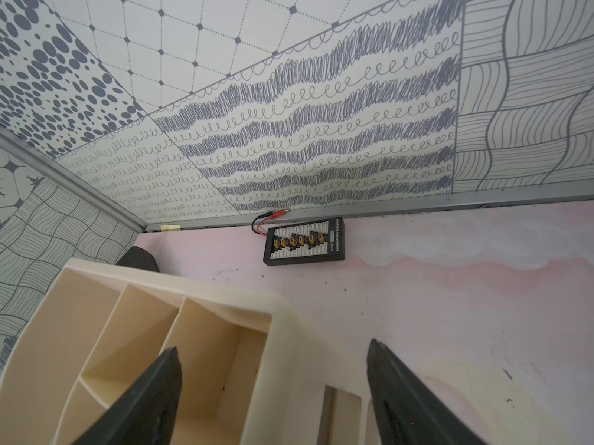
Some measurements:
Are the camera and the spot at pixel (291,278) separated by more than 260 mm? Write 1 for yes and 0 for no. 1
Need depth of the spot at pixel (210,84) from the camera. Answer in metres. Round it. 0.32
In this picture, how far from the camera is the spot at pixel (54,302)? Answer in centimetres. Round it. 17
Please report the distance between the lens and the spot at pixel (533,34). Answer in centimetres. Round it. 24
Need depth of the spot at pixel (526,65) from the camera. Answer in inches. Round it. 10
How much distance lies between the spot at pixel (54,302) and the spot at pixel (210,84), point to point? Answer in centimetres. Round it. 28
